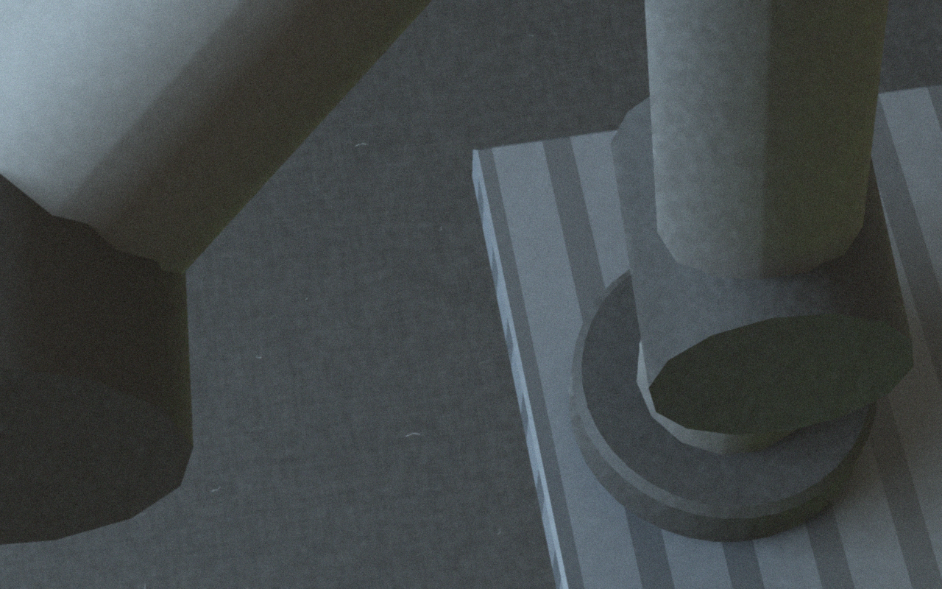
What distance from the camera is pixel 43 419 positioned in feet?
1.683

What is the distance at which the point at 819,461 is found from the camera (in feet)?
3.132

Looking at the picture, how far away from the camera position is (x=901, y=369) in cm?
85.7

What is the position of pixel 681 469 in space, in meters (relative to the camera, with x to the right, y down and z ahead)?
(0.092, 0.077, 0.952)

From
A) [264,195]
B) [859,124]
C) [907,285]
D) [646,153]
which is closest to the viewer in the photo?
[859,124]

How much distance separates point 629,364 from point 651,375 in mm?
131

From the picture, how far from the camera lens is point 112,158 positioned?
51.0 cm

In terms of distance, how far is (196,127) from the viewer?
0.512 m

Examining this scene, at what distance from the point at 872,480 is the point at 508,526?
81.9 centimetres

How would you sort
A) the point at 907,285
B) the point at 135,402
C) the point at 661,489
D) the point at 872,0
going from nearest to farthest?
the point at 135,402 → the point at 872,0 → the point at 661,489 → the point at 907,285

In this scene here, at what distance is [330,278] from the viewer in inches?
74.60

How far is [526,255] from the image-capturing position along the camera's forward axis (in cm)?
104.3

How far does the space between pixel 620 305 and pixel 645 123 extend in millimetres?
140

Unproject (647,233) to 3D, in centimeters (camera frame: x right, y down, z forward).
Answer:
(7.0, -2.4, 85.4)

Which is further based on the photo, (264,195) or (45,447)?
(264,195)

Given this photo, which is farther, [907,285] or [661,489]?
[907,285]

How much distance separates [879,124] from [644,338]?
283 millimetres

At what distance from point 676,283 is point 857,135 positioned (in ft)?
0.367

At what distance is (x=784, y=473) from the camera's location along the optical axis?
95.2 cm

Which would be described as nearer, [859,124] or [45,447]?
[45,447]

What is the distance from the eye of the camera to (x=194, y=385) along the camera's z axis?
184.3 centimetres

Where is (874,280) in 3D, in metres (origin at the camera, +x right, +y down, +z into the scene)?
(0.154, -0.005, 0.826)

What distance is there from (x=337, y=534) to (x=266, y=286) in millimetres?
241
